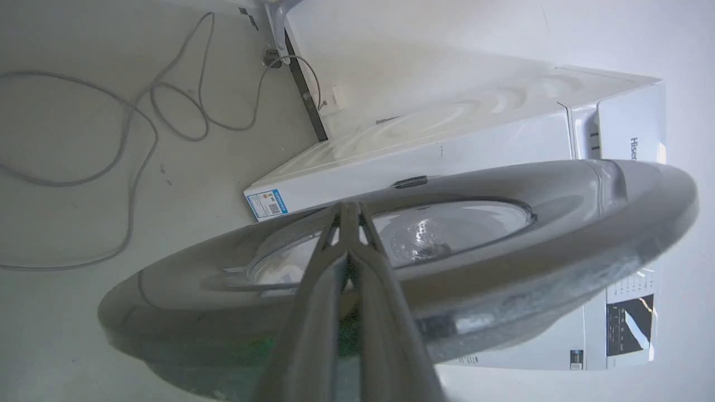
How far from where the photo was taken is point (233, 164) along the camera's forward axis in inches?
28.50

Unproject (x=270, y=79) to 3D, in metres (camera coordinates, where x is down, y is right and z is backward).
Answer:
(-0.389, -0.284, -0.909)

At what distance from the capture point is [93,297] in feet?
1.418

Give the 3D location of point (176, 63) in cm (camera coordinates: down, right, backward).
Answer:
(-31.1, -42.2, -62.8)

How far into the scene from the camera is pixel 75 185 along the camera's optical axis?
0.437 meters

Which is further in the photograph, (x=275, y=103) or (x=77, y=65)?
(x=275, y=103)

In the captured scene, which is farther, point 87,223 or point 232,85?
point 232,85

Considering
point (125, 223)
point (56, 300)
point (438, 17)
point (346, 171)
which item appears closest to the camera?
point (56, 300)

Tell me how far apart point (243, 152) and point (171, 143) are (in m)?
0.192

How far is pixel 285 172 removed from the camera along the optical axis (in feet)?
2.572

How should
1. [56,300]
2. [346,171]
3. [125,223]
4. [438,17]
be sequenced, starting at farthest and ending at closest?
[438,17] > [346,171] > [125,223] > [56,300]

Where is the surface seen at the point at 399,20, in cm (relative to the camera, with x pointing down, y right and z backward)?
(-61.4, 15.6, -94.2)

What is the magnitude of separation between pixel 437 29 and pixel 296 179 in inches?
28.33

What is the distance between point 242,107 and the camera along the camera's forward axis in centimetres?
78.1

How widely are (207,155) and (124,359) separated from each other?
1.440 ft

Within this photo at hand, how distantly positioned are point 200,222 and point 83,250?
0.212 meters

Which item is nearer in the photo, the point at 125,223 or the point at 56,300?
the point at 56,300

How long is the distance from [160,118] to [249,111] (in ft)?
0.866

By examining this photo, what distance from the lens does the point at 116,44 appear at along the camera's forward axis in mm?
521

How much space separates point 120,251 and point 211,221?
191 mm

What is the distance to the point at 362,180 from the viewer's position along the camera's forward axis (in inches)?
26.65

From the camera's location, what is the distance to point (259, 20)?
91.1cm

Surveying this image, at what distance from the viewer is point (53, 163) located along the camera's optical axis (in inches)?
16.31
